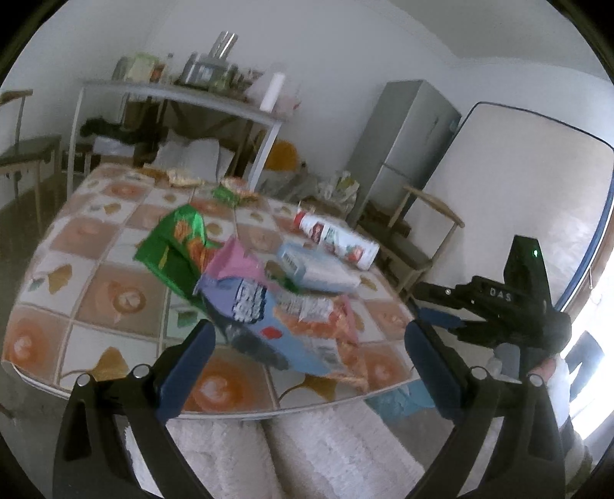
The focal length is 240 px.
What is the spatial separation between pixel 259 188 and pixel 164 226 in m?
1.589

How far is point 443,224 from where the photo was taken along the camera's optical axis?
152.2cm

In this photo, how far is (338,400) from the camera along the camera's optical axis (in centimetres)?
20.6

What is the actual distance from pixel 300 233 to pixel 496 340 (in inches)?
17.31

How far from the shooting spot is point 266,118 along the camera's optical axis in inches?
33.88

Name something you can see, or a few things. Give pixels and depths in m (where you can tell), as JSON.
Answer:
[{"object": "worktop", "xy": [88, 307]}, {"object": "tipped-over bottle", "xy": [338, 238], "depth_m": 0.488}, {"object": "chair", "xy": [409, 251], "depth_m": 1.135}, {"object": "fridge", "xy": [403, 138], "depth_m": 1.642}, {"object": "flattened box", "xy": [318, 268], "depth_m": 0.322}, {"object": "shelf", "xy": [184, 100], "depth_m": 0.728}]

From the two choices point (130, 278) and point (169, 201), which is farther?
point (169, 201)

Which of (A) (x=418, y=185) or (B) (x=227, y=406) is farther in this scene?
(A) (x=418, y=185)

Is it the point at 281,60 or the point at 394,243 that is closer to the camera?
the point at 394,243

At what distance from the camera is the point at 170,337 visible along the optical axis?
0.607 feet

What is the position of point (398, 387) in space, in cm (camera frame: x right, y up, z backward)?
(11.6, -16.4, -25.2)

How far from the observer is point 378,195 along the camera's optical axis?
6.241 feet

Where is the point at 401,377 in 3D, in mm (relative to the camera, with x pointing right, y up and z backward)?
(125, -158, -264)

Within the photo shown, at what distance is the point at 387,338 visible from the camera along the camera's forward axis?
12.89 inches

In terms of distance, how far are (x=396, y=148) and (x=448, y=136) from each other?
61.1cm

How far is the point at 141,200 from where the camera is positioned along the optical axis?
1.177 ft

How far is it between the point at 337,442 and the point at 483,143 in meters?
2.057

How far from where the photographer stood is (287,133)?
1977 millimetres
